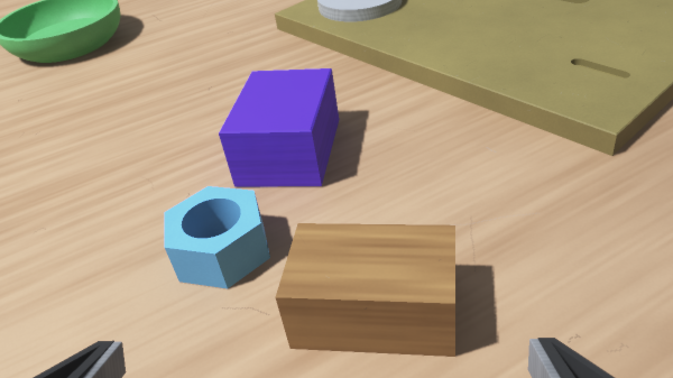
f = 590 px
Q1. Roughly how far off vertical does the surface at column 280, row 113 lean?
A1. 90°.

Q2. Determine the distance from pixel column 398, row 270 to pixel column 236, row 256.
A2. 6.0 cm.

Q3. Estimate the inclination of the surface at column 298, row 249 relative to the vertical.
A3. 90°.

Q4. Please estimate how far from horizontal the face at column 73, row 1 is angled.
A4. 82°.

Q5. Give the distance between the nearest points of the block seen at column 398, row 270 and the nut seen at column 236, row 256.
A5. 1.7 cm.

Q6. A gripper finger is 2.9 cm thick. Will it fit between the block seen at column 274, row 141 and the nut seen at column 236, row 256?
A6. No.

